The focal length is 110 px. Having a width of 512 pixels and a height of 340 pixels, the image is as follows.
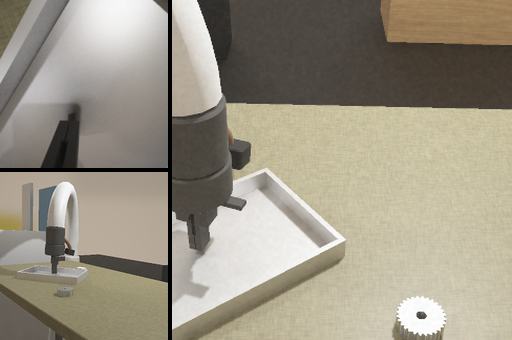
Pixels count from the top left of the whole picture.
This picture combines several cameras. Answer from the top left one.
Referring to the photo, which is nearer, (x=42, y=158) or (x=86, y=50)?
(x=86, y=50)

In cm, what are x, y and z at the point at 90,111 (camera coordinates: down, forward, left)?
(2.2, 8.8, -0.5)

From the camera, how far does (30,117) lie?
9.0 centimetres

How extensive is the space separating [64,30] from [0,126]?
3.75 inches

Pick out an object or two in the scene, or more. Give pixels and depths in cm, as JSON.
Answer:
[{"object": "tray", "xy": [87, 83], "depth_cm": 8.3}]

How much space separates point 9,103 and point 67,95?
4.7 cm

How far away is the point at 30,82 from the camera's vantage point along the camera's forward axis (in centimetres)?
8.4

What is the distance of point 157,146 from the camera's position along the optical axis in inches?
3.70

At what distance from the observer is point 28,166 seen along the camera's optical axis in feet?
0.333

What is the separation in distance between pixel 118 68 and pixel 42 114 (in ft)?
0.230

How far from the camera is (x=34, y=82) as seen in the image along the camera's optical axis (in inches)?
3.30

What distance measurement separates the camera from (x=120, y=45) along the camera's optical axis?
7.7cm

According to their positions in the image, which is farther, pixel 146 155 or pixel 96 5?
pixel 146 155

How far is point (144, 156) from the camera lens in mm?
97

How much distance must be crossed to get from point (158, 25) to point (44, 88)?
3.61 inches

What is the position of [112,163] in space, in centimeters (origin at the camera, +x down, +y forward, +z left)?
(7.3, 9.9, -2.6)

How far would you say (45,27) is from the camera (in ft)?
0.219
